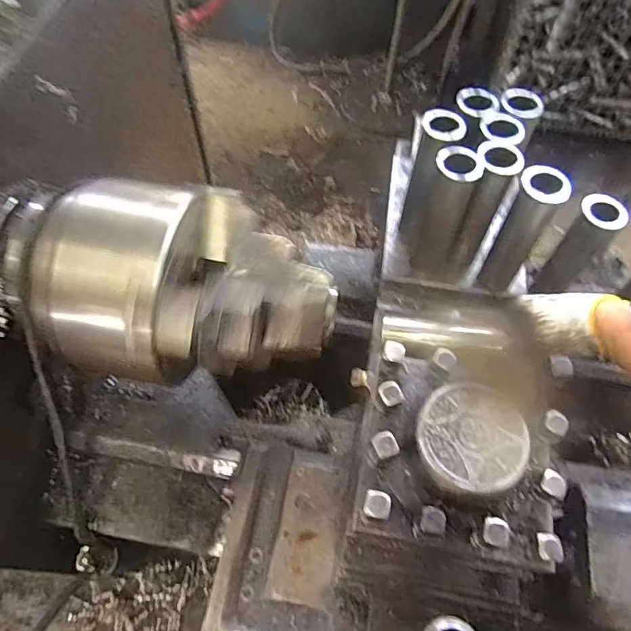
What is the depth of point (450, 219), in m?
0.549
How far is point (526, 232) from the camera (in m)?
0.542
